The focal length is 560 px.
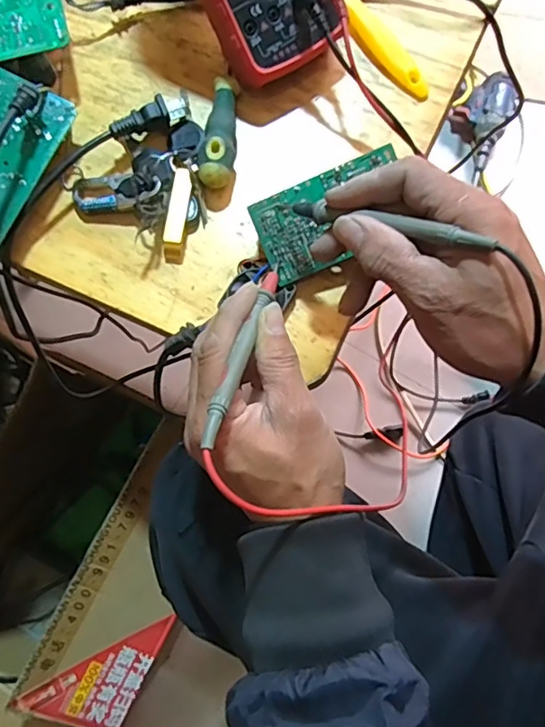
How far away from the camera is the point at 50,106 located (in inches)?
15.06

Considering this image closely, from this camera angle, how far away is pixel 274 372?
0.309 m

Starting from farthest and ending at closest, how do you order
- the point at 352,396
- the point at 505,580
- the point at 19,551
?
the point at 352,396, the point at 19,551, the point at 505,580

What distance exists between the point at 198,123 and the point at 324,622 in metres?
0.338

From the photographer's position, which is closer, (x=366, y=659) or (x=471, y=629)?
(x=366, y=659)

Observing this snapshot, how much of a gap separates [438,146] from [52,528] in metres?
0.884

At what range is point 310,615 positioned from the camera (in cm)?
28.8

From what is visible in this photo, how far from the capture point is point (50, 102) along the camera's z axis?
382mm

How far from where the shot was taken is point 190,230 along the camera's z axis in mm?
398

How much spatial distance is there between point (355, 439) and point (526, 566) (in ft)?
1.448

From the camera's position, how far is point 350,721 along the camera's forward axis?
27.1 cm

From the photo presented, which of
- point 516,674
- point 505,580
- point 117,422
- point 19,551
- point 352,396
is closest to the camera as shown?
point 516,674

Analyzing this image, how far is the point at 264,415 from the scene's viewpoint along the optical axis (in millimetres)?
307

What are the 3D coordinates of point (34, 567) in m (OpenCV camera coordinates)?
(-0.301, 0.258, 0.714)

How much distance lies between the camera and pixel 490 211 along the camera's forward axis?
271 mm

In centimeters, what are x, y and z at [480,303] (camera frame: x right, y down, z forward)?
(10.0, -2.9, 27.2)

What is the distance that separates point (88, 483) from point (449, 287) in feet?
2.053

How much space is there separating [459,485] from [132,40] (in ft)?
1.909

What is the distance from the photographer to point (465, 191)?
10.85 inches

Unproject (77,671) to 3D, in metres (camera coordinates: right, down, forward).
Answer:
(-0.191, 0.303, 0.554)

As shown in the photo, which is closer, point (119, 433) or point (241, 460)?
point (241, 460)

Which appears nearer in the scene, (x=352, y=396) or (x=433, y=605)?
(x=433, y=605)

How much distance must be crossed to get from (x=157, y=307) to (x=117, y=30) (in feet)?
0.736
